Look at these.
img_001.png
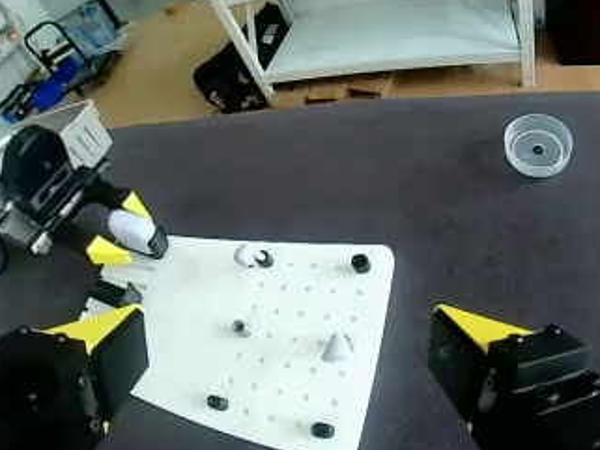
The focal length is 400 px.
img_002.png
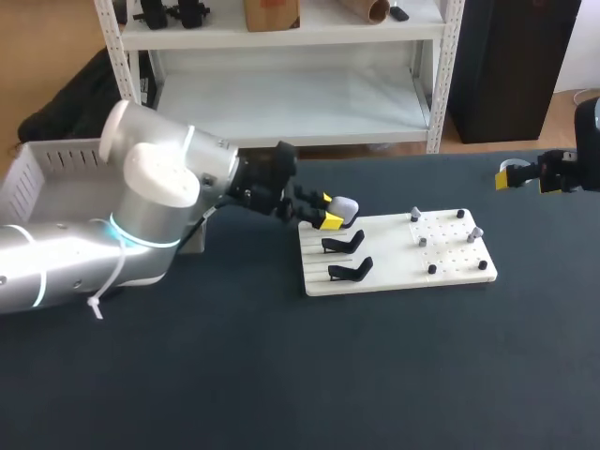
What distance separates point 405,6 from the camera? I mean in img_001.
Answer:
157.3 cm
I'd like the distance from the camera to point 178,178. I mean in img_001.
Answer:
44.3 cm
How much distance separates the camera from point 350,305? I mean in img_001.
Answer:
27.7 cm
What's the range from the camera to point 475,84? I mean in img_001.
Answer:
136.3 cm
